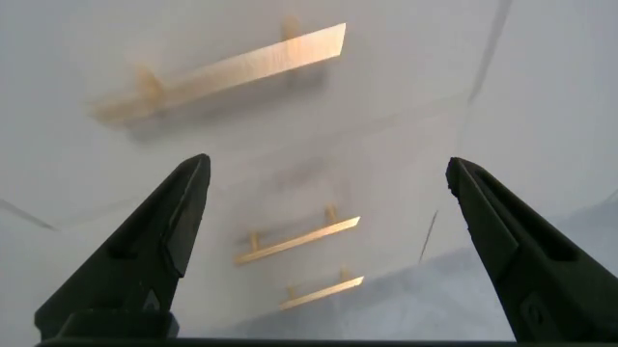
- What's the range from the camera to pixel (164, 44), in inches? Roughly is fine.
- 7 inches.
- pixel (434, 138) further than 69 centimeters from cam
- No.
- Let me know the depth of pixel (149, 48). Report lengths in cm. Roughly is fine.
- 18 centimeters.
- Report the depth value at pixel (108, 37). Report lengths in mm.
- 165 millimeters.
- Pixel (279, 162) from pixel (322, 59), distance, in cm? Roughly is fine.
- 10 centimeters.
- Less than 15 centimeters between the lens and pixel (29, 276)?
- No.
